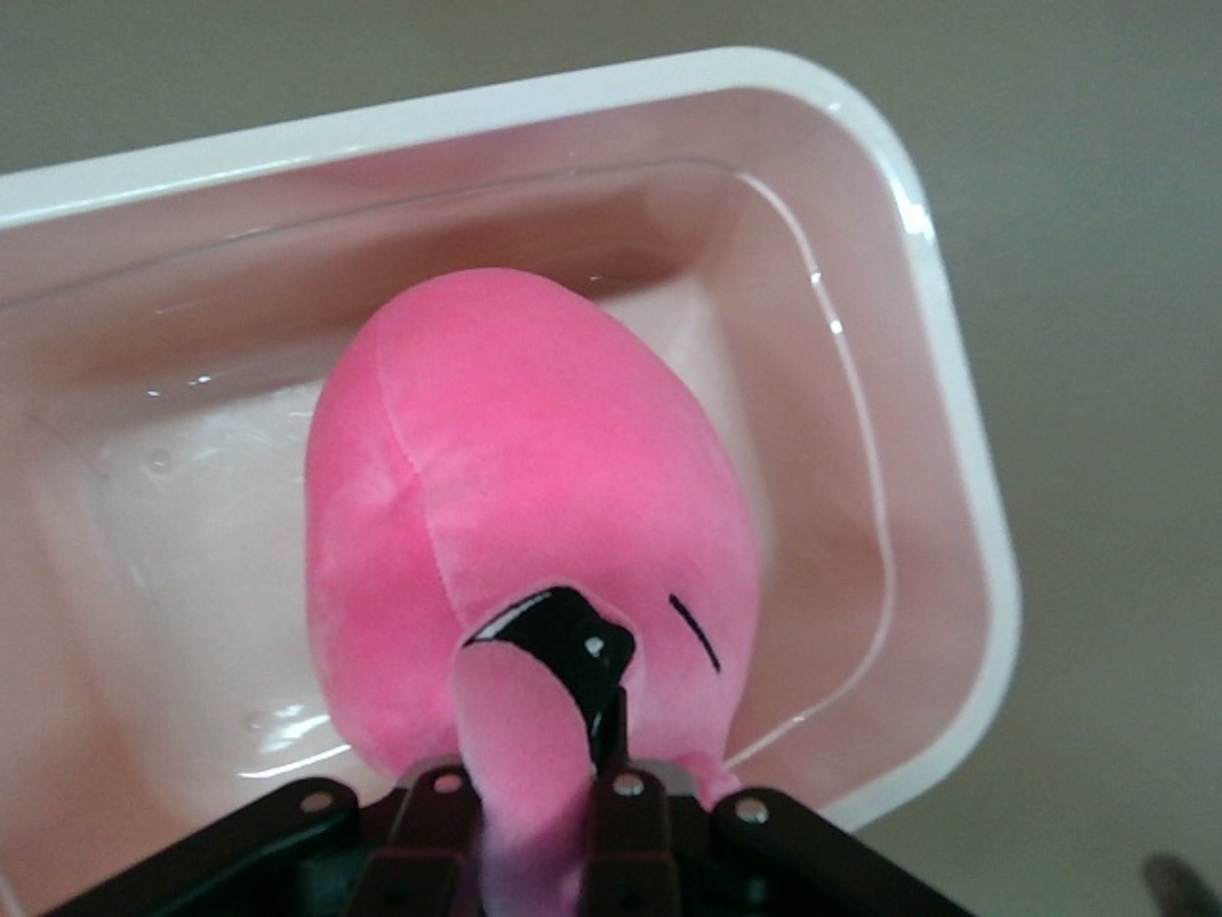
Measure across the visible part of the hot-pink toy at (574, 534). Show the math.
Real size ≈ 12.6 cm
Opposite edges: (334, 719), (712, 430)
Size in the image = √((712 − 334)² + (719 − 430)²) = 476 px
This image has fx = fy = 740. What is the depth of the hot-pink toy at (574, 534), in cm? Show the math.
Distance = focal length × real size / size in the image = 740 × 12.6 / 476 = 19.6 cm
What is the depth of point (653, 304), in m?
0.36
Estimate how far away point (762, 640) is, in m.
0.34
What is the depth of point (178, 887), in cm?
9.4
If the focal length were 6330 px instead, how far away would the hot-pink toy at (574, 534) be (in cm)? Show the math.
Distance = focal length × real size / size in the image = 6330 × 12.6 / 476 = 167.6 cm
